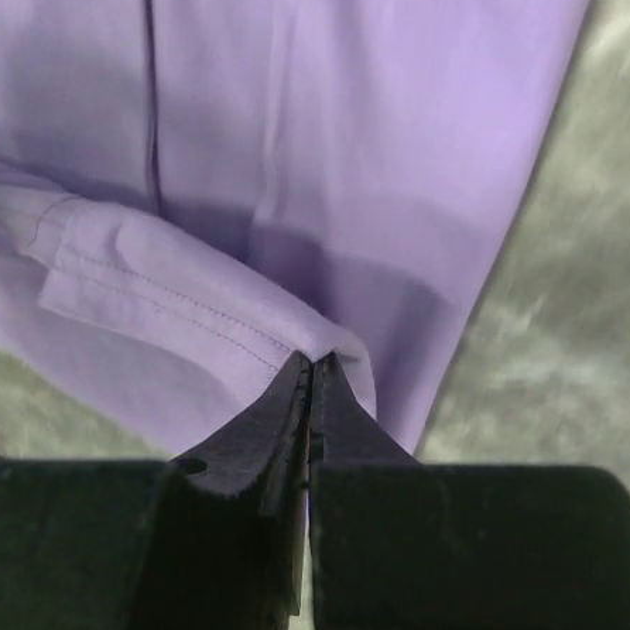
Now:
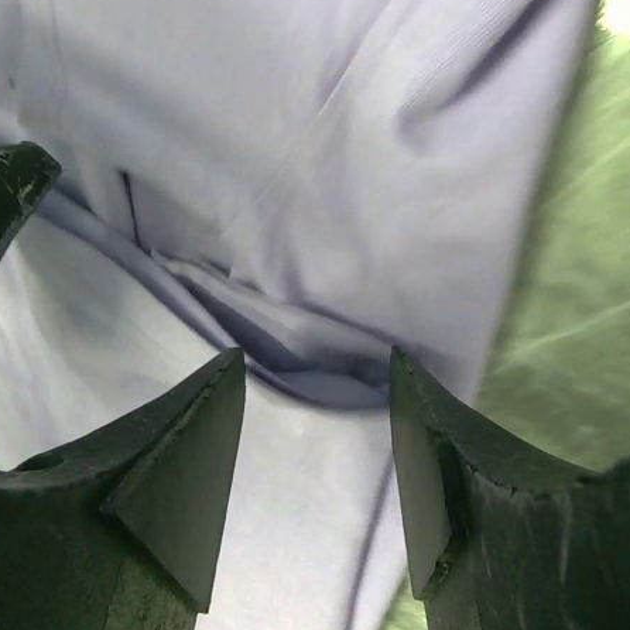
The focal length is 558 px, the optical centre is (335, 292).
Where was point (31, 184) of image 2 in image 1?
moved
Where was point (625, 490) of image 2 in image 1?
on the gripper
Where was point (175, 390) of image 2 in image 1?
on the gripper
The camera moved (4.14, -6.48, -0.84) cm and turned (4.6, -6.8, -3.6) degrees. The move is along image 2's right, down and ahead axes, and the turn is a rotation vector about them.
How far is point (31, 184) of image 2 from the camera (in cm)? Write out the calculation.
In image 1: it moved, so can't triangulate
Depth ≈ 17.1 cm
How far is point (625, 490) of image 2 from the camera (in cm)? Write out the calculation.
In image 1: it moves with the camera, so can't triangulate
Depth ≈ 3.4 cm
